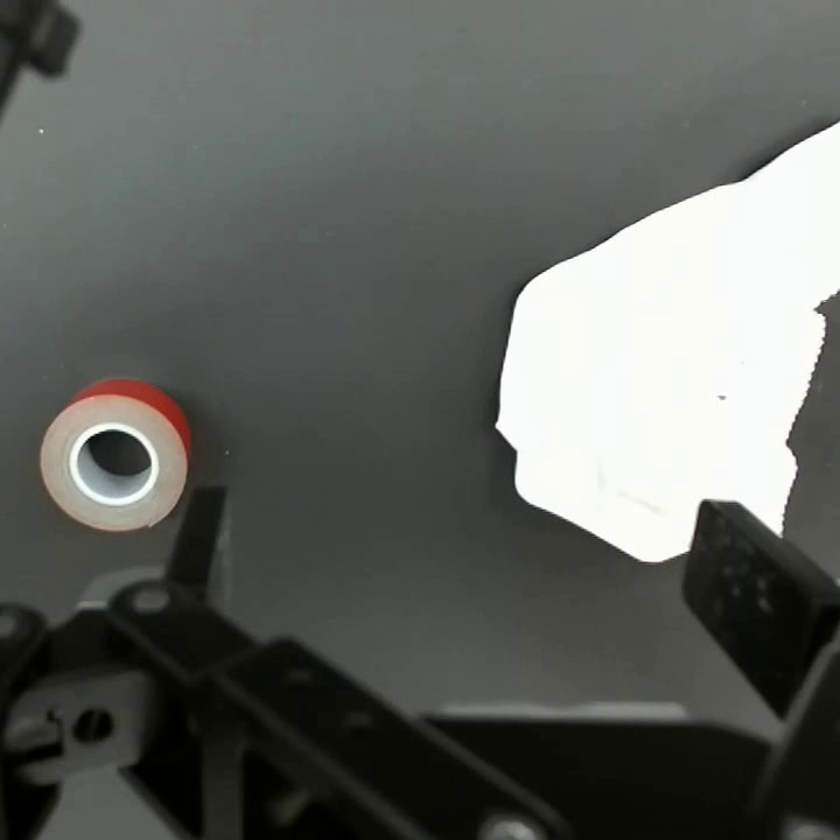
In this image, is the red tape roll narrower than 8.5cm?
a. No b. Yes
b. Yes

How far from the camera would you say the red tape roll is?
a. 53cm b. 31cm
b. 31cm

